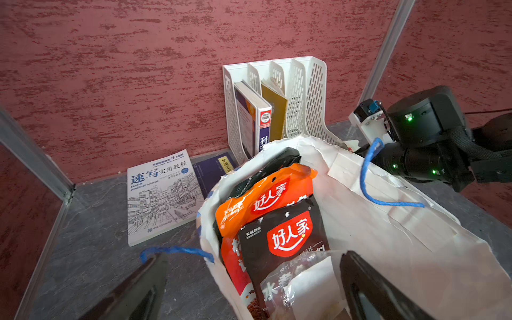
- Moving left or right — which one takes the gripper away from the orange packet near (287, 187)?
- Left.
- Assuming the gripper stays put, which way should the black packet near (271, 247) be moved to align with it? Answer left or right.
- Left.
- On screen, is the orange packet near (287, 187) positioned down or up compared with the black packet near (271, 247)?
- Up.
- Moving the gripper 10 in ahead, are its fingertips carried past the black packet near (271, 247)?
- Yes.
